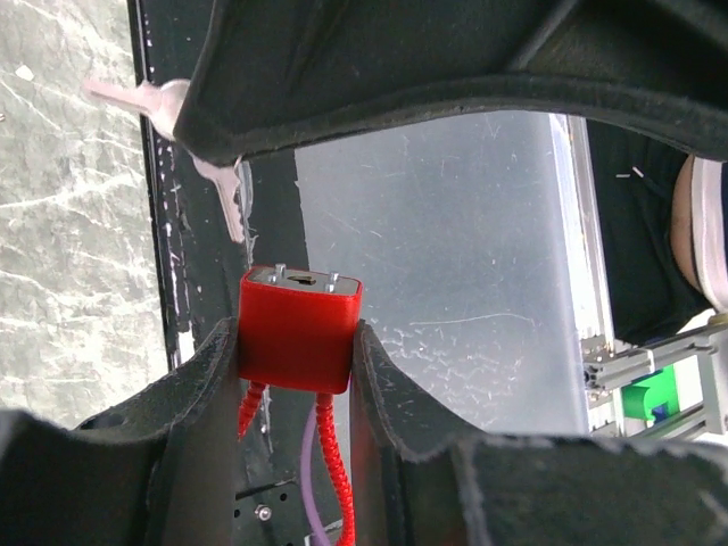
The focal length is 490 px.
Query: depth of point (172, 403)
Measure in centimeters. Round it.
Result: Approximately 8 centimeters.
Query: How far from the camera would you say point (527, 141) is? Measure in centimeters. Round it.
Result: Looks like 62 centimeters.
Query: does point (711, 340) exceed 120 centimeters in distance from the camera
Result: Nope
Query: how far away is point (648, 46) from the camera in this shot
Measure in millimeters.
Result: Roughly 76 millimeters.
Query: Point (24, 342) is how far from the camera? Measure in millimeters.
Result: Approximately 301 millimeters.
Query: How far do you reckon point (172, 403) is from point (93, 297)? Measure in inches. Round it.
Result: Roughly 11 inches in a straight line.
